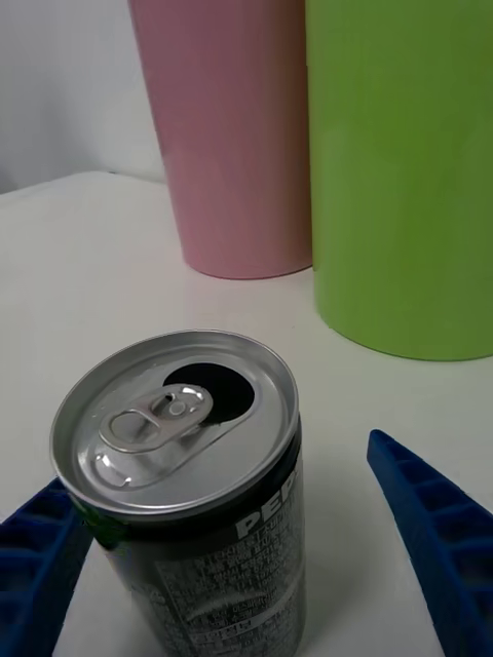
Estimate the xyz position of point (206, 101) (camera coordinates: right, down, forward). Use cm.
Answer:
(-2.4, -15.9, 27.6)

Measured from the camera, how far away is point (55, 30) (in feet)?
2.157

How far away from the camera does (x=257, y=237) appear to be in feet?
1.084

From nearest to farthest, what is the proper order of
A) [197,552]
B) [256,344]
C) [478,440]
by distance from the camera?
[197,552], [256,344], [478,440]

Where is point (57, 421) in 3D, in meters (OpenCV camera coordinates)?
(-0.038, 0.019, 0.083)

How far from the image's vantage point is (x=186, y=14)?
0.818 ft

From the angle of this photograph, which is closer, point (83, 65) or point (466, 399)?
point (466, 399)

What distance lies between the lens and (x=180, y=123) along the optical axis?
29.6 centimetres

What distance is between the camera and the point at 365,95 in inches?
7.29

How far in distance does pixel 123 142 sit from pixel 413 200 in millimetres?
622

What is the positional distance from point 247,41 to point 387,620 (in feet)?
1.007

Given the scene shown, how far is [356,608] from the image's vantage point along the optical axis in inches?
5.51

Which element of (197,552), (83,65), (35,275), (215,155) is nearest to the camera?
(197,552)

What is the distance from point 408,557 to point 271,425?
11.4 cm

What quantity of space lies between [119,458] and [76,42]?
776 mm

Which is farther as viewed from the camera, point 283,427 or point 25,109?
point 25,109

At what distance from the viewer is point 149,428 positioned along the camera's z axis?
83 mm

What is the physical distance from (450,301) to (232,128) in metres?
0.185

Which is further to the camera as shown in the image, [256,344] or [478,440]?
[478,440]

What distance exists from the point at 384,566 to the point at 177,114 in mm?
302

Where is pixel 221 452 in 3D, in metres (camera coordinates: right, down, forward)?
(-0.004, 0.023, 0.077)

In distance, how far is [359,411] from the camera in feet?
0.707

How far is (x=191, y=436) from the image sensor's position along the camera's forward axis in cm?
8.0
